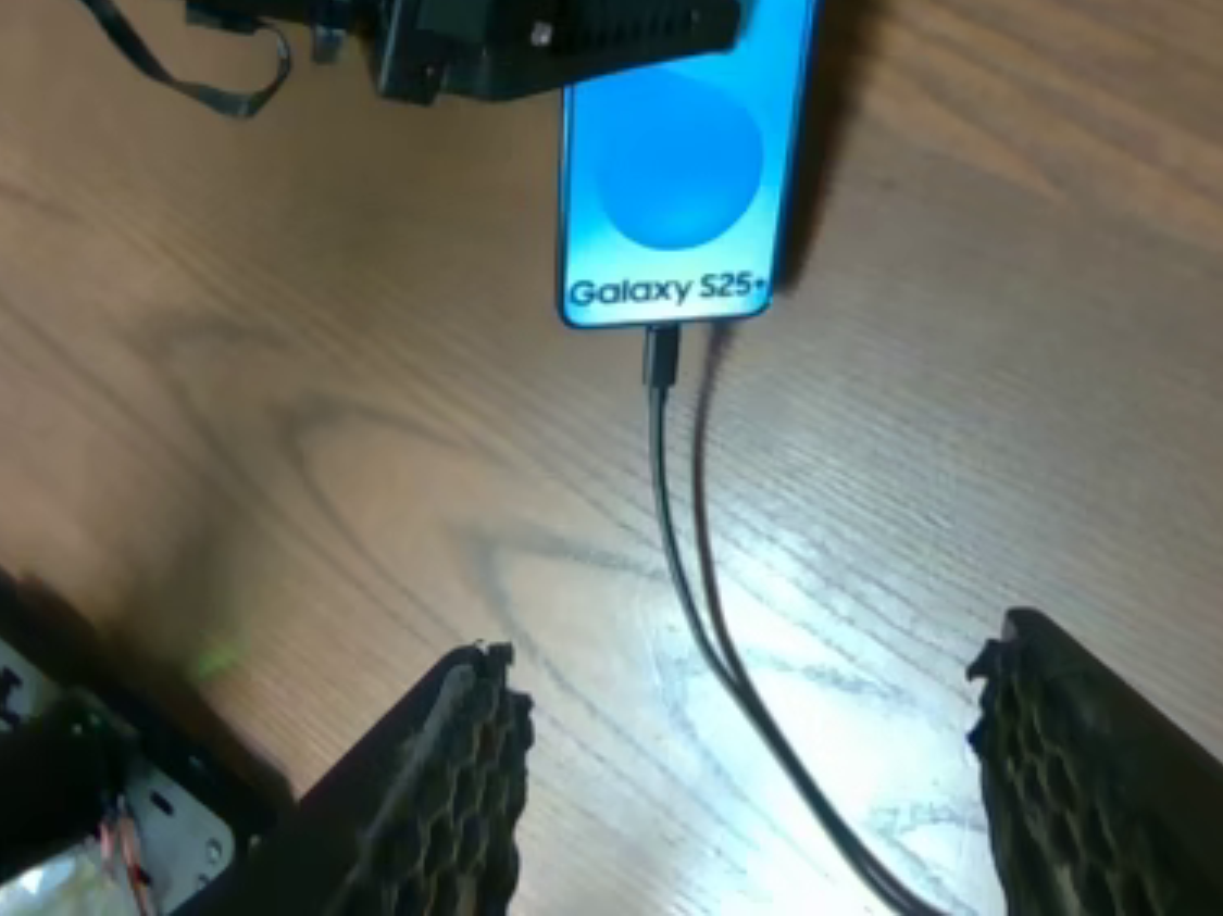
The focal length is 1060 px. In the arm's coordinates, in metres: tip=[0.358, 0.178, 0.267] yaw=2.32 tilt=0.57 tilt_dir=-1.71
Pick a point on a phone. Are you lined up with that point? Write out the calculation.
Phone: at (679, 132)
Where the gripper would land: (1026, 435)
Error right in the image ≈ -0.100 m
Error up in the image ≈ 0.096 m
Image right, in the arm's axes = (cos(yaw), sin(yaw)) = (cos(2.32), sin(2.32)) = (-0.681, 0.732)
Image up, in the arm's axes = (-sin(yaw), cos(yaw)) = (-0.732, -0.681)
Move = error right × image right + error up × image up = -0.100 × (-0.681, 0.732) + 0.096 × (-0.732, -0.681) = (-0.002, -0.139) m
Goal = tip + move = (0.358, 0.178) + (-0.002, -0.139) = (0.356, 0.039) m
Length of the move = √((-0.002)² + (-0.139)²) = 0.139 m
Lined up (within 0.02 m)? 0.139 ≥ 0.02, so no
